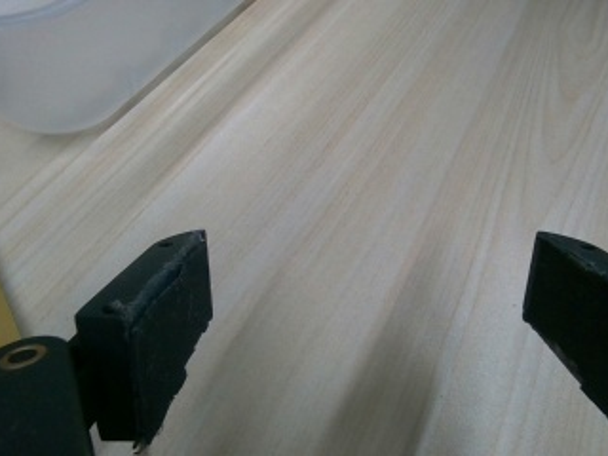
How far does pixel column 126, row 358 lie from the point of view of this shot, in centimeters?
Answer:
6.0
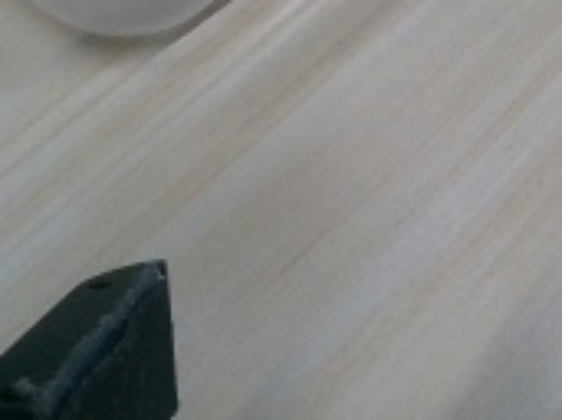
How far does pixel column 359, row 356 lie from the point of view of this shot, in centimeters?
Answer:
13.2
